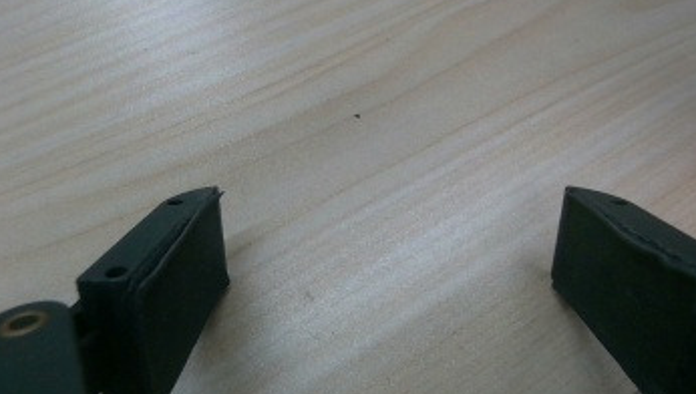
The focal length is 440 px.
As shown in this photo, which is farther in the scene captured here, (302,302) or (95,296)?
(302,302)

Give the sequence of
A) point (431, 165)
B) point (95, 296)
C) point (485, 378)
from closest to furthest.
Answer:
point (95, 296) < point (485, 378) < point (431, 165)

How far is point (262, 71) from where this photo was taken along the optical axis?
0.445 ft

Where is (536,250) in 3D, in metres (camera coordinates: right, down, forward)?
(0.047, 0.013, 0.108)

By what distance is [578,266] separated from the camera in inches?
3.27

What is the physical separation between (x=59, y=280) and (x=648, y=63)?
0.18 metres

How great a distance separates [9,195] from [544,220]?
141mm

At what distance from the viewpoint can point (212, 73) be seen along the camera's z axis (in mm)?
135

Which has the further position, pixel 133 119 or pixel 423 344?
pixel 133 119

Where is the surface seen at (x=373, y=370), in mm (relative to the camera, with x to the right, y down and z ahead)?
(5, 38, 96)

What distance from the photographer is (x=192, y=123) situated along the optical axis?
0.13 m

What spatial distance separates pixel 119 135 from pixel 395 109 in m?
0.08

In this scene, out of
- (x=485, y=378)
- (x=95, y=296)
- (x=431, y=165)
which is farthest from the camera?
(x=431, y=165)

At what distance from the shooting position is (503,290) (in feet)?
0.34

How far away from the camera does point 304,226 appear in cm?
11.1

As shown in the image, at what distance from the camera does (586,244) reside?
0.264 feet

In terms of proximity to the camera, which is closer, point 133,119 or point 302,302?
point 302,302

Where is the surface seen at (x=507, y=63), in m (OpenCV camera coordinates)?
(0.051, -0.042, 0.136)

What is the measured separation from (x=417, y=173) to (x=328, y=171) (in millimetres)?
24

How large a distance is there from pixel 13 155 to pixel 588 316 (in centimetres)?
15.0

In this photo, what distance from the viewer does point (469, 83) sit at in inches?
5.22

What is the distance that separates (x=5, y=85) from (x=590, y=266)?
16.7cm

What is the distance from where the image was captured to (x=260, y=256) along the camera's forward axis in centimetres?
10.8
